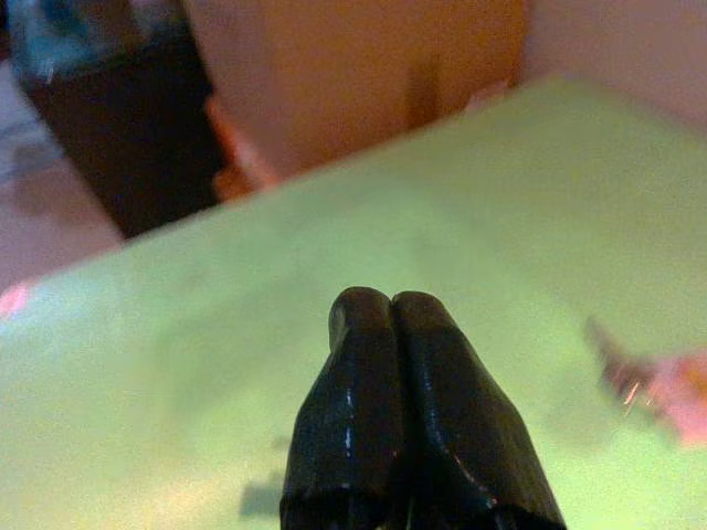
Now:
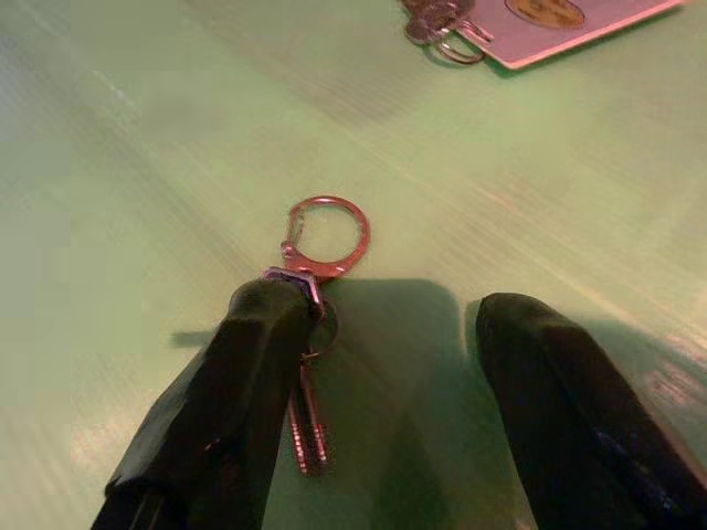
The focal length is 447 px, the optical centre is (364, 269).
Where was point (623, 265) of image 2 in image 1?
out of view
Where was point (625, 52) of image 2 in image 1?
out of view
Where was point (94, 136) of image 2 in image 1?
hidden
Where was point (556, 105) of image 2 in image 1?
out of view
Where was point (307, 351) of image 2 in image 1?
out of view
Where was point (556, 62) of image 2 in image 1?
out of view
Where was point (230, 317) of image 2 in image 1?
on the gripper
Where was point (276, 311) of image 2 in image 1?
on the gripper
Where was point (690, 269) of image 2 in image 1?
out of view
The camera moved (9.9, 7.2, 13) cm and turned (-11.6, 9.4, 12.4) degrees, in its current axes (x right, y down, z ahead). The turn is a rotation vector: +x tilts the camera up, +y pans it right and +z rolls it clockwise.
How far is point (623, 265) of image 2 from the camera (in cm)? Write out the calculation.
In image 1: out of view, so can't triangulate
Estimated depth ≈ 11.0 cm
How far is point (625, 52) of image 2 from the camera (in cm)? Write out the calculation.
In image 1: out of view, so can't triangulate
Estimated depth ≈ 14.7 cm
